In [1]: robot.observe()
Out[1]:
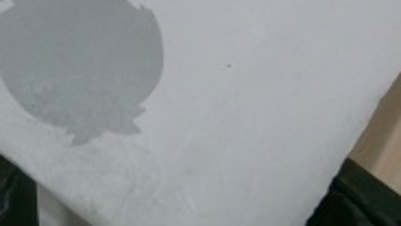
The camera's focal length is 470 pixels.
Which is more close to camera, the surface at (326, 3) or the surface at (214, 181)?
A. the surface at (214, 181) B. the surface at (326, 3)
A

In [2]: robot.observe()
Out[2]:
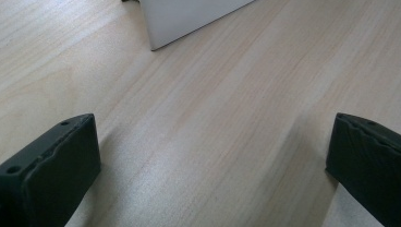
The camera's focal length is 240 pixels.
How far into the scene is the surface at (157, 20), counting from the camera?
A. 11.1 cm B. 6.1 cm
A

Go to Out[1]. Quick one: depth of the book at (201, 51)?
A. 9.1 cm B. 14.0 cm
A

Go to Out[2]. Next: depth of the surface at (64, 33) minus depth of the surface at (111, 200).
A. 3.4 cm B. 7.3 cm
A

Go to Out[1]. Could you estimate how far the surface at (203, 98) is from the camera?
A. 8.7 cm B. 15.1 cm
A

